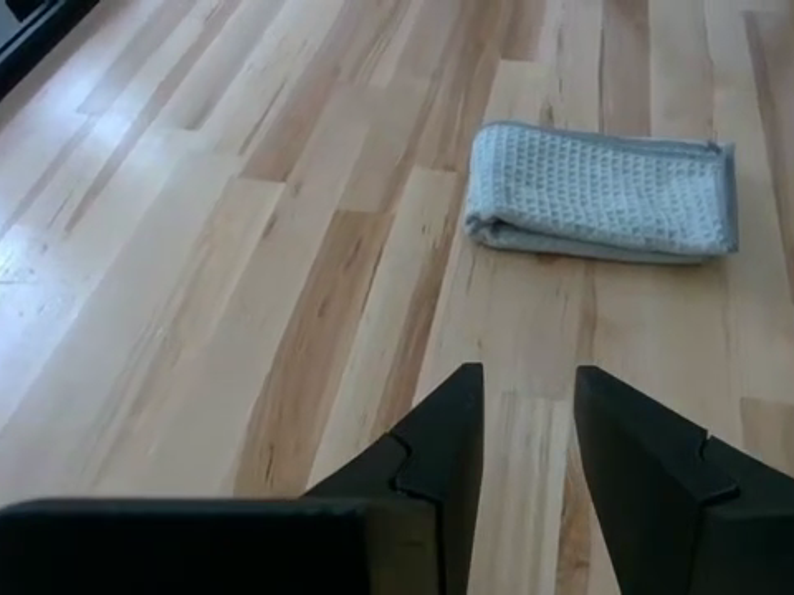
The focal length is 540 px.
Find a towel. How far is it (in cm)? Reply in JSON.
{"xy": [602, 189], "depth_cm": 40.9}
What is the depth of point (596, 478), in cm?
9.1
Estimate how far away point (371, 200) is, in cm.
42.0
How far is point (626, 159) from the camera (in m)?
0.428
